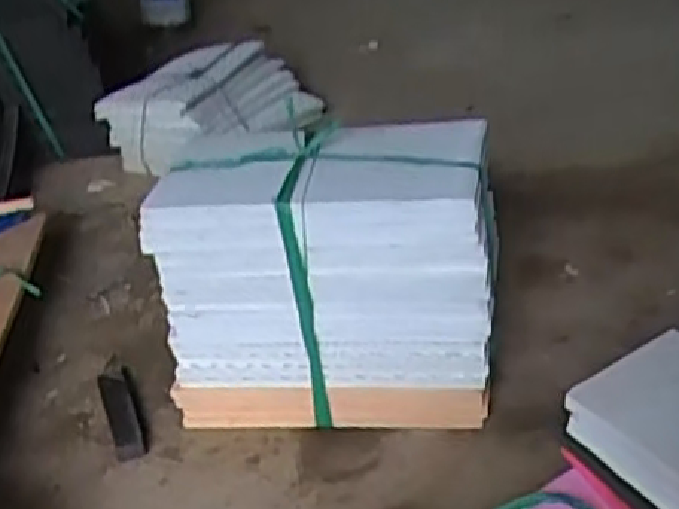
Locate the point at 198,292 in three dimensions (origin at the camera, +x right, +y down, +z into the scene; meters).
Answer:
(-0.124, 0.034, 0.861)

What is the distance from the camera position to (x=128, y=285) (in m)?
1.153

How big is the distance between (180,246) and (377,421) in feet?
0.794

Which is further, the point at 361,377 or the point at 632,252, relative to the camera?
the point at 632,252

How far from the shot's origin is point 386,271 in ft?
2.721

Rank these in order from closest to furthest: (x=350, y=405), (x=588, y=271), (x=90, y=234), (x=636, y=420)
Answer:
(x=636, y=420), (x=350, y=405), (x=588, y=271), (x=90, y=234)

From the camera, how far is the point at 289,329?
0.862 m

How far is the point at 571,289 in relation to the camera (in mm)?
1062

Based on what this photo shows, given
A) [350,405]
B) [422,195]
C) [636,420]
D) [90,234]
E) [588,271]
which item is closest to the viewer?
[636,420]

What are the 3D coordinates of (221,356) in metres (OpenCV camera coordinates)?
(-0.107, 0.093, 0.885)

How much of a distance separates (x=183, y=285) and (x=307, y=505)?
0.219 m

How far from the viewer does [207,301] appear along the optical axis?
86.3cm

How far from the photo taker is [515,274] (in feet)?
3.765

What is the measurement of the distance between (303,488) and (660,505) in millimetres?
323

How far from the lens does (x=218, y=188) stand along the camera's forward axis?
85.1 cm

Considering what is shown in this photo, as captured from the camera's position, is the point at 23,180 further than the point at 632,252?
Yes

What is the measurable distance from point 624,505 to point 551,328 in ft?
1.165

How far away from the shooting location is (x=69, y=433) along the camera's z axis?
943 mm

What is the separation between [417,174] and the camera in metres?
0.821

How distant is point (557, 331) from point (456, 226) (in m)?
0.253

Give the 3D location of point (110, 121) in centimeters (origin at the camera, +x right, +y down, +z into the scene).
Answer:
(-33.3, -19.5, 143.0)

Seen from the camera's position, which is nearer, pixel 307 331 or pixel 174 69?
pixel 307 331

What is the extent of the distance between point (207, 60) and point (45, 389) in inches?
25.55
